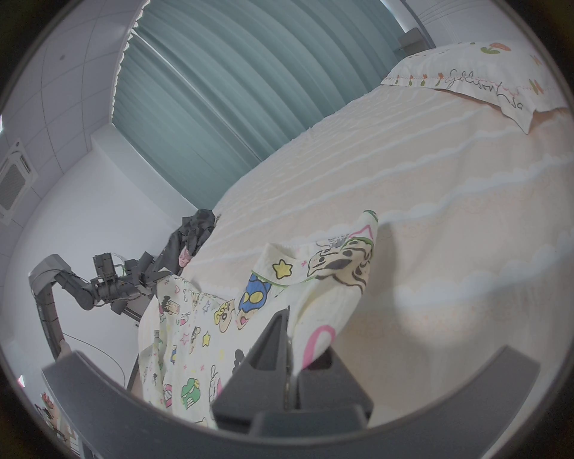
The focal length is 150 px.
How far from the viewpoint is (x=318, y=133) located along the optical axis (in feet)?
1.950

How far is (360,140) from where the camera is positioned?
27.1 centimetres

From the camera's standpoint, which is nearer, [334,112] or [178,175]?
[334,112]

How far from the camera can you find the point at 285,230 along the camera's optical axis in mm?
235

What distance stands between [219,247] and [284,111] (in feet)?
4.079

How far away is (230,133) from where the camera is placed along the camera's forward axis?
4.366 feet

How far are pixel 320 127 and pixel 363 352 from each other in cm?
84.9

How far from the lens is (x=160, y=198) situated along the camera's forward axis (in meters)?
1.992

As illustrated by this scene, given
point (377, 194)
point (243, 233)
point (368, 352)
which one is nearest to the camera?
point (368, 352)

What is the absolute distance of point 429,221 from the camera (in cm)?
9.6

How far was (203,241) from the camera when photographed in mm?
626

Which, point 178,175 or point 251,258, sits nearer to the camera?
point 251,258

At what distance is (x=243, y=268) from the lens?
0.795 feet

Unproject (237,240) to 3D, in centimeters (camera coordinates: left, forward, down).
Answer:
(11.3, 34.5, 2.5)

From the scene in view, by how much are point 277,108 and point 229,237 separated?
48.28 inches

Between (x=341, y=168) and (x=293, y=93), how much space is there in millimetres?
1193

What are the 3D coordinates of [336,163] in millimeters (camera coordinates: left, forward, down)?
(-95, 277, -129)

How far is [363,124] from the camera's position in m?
0.324

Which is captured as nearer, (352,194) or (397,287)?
(397,287)

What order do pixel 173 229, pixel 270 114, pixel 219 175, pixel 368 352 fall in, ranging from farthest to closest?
pixel 173 229 > pixel 219 175 > pixel 270 114 > pixel 368 352

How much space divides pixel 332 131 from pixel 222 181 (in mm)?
1673

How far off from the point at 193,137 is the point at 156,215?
1.389 meters

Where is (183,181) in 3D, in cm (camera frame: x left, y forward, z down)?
(153.9, 197.8, -71.4)
